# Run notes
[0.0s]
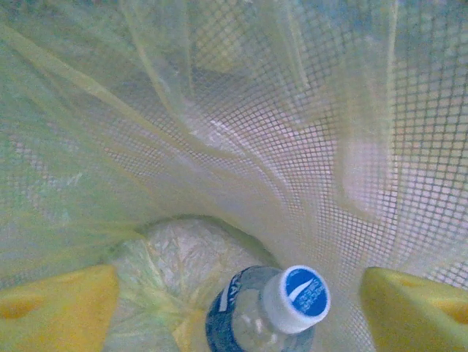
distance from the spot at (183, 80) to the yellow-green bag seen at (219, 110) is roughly three centimetres
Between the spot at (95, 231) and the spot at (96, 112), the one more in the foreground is the spot at (96, 112).
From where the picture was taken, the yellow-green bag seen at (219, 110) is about fifteen centimetres away.
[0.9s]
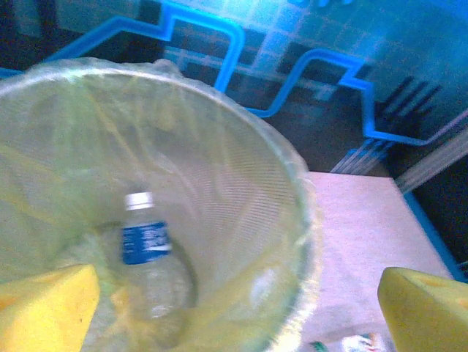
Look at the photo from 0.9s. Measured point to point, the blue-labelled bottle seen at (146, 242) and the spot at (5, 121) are twenty-four centimetres apart.
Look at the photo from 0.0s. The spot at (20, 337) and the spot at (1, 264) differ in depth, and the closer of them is the spot at (20, 337).
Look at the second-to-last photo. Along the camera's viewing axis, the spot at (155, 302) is twenty-seven centimetres out.
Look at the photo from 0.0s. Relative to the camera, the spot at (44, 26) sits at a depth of nine centimetres.
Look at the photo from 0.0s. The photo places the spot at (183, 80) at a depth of thirteen centimetres.
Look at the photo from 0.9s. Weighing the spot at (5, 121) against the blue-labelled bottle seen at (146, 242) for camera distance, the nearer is the spot at (5, 121).
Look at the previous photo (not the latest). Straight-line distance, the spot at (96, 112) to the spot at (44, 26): five centimetres.
